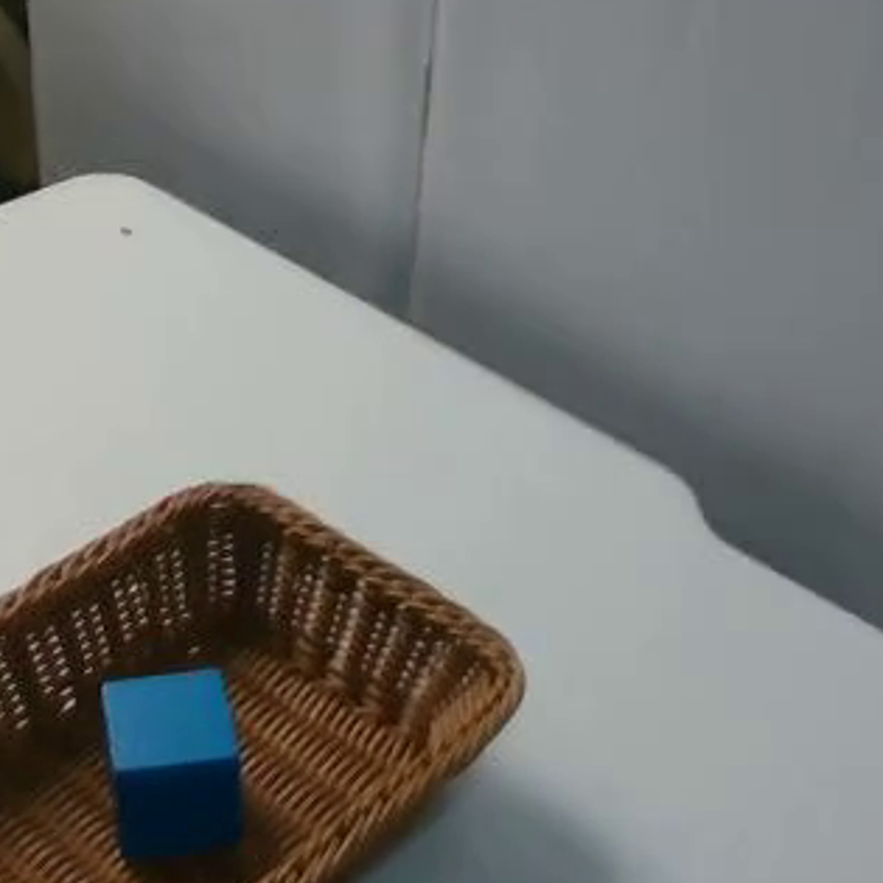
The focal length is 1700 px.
Cutting the print down the middle and keeping only the right piece, would you still have most of the blue cube at (175, 749)?
=> no
Panning which way, left or right, would be a mistake if you want the blue cube at (175, 749) centred in the shot?
=> right
